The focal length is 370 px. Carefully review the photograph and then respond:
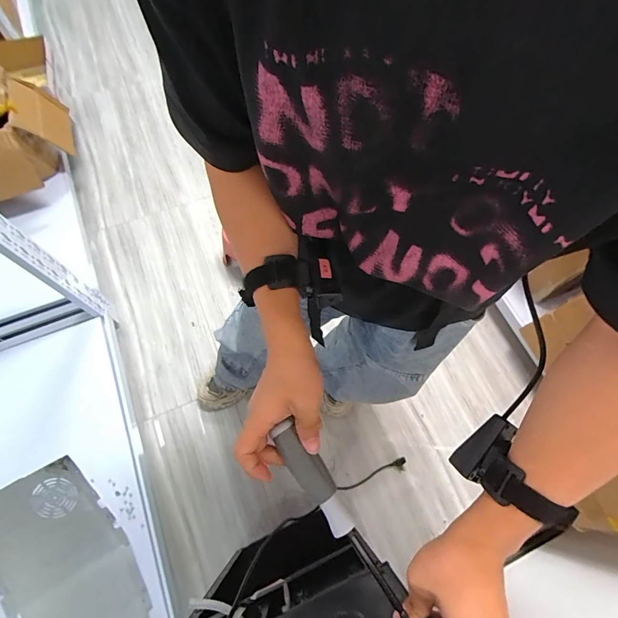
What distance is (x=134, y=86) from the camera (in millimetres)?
1749

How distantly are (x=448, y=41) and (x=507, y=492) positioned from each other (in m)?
0.322

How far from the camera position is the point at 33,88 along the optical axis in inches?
50.05

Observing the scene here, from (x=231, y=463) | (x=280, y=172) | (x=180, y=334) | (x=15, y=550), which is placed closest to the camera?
(x=280, y=172)

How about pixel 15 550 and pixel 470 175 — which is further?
pixel 15 550

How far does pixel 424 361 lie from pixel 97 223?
4.513 ft

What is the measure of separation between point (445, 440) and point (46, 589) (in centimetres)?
117.5

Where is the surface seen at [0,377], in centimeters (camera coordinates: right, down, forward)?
(-92.1, 20.6, 109.2)

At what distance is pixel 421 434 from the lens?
120.4cm

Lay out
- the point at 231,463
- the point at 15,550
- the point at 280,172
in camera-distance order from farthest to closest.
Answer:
the point at 231,463
the point at 15,550
the point at 280,172

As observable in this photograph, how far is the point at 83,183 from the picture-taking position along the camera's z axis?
148.1 centimetres

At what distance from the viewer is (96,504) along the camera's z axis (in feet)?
3.047

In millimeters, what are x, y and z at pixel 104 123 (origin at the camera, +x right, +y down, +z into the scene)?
(-927, -841, 1654)

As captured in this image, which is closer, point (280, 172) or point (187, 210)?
point (280, 172)

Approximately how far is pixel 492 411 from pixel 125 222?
1.538 metres

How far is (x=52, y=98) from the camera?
4.460 ft

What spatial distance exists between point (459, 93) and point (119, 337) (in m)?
1.281

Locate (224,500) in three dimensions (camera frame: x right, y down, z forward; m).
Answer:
(-0.262, 0.596, 1.138)

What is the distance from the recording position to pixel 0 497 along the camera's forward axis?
89.5 cm

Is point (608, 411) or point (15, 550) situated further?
point (15, 550)

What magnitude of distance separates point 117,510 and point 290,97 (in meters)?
1.104

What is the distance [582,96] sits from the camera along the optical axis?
17.5 centimetres

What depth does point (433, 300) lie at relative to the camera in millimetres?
429
